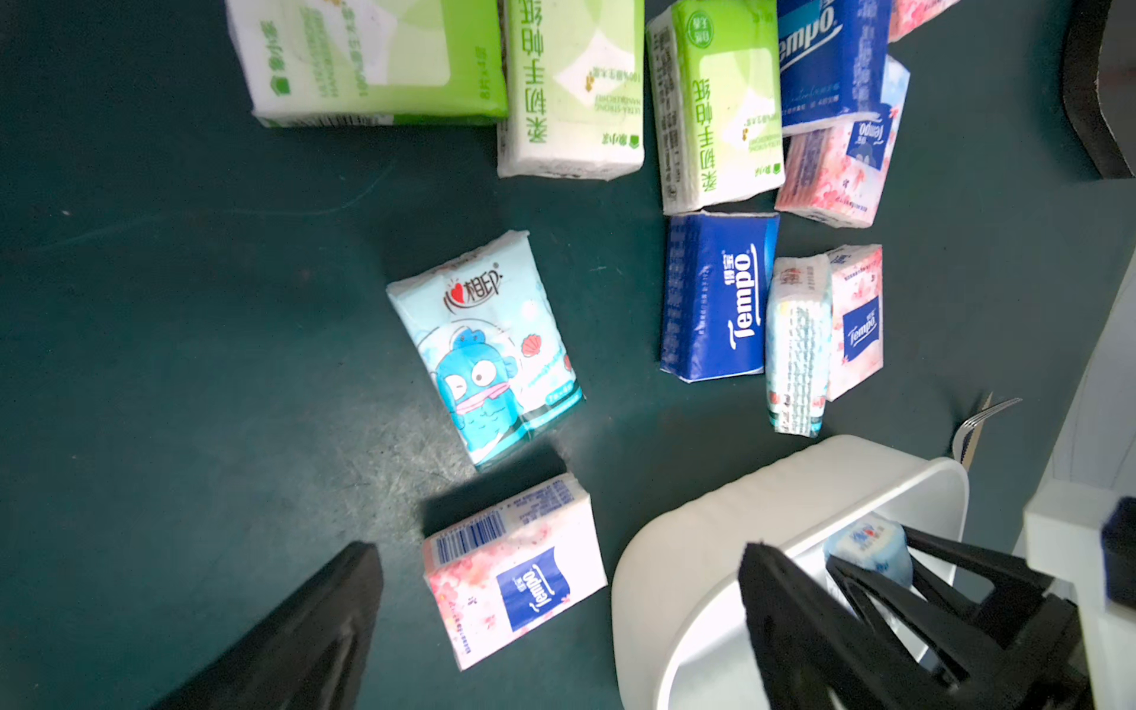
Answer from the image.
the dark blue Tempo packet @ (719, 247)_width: 48 millimetres
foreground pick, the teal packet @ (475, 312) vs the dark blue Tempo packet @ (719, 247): The teal packet
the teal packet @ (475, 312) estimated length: 69 millimetres
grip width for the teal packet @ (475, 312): 48 millimetres
